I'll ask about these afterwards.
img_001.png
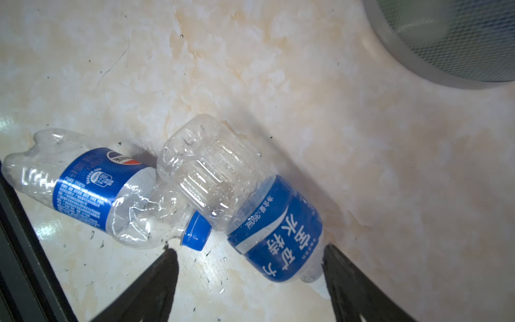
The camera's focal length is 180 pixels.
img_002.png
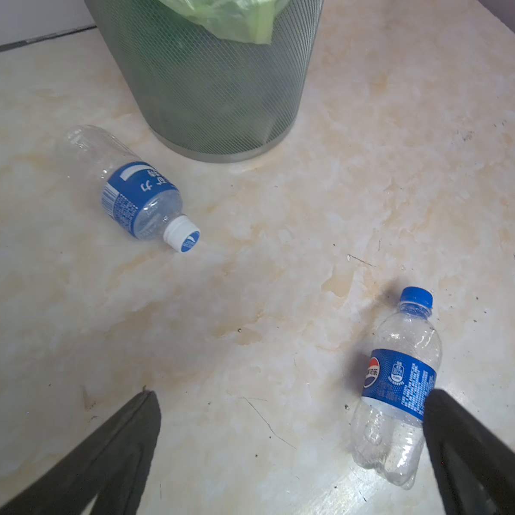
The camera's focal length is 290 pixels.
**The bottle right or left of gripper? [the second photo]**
right

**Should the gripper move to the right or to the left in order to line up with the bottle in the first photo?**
left

